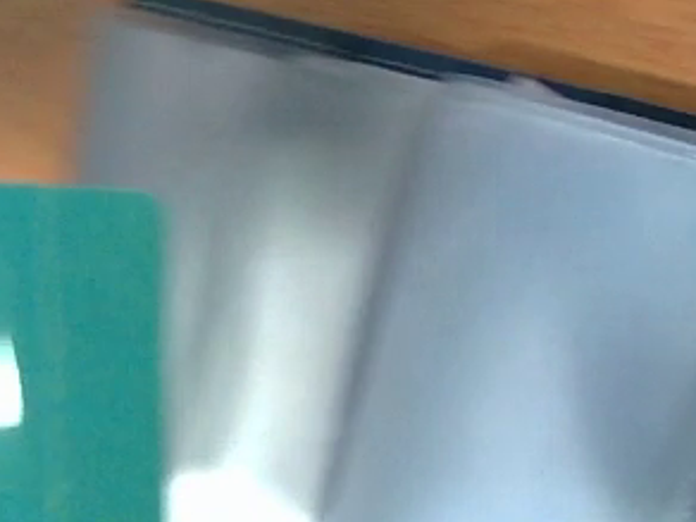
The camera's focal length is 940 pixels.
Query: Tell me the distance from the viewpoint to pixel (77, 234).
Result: About 0.099 m.
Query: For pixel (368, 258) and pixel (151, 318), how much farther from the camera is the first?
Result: About 0.057 m.
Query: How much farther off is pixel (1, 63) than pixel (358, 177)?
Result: About 0.066 m.
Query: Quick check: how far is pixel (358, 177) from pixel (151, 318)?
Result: About 0.067 m.
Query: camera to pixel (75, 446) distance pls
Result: About 0.103 m.
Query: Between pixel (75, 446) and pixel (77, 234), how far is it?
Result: About 0.023 m.
